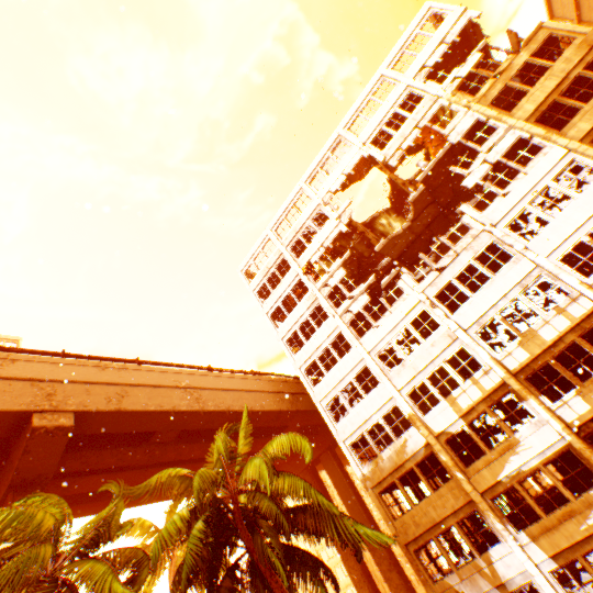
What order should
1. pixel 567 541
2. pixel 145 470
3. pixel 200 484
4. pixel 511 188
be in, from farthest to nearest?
pixel 145 470 → pixel 511 188 → pixel 567 541 → pixel 200 484

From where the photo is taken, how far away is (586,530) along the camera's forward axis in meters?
14.4

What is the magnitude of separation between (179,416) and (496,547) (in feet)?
56.1

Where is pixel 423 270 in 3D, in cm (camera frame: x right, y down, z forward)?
(933, -190, 2658)

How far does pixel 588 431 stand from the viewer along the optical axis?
15.2 meters

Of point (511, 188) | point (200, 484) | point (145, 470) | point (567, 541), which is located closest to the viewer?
point (200, 484)

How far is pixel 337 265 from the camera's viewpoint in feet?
85.0

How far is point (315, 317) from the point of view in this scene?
2863 cm

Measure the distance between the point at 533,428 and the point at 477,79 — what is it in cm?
2005

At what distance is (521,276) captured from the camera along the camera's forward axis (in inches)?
709

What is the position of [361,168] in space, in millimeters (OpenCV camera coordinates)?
(5162, -10217, 28550)

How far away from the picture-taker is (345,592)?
175 feet

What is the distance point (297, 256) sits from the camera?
31.7 meters

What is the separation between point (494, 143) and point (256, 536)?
22.5 metres

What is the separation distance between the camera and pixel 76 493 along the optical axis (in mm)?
21995

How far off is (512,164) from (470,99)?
18.1ft

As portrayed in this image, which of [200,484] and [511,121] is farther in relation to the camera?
[511,121]

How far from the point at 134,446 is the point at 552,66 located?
103 ft

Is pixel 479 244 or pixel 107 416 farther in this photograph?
pixel 479 244

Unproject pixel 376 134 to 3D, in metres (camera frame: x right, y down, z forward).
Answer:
(5.79, -11.90, 26.34)

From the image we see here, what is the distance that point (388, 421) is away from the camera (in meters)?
24.9

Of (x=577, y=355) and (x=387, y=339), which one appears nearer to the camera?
(x=387, y=339)

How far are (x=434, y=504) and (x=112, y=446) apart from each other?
58.2ft
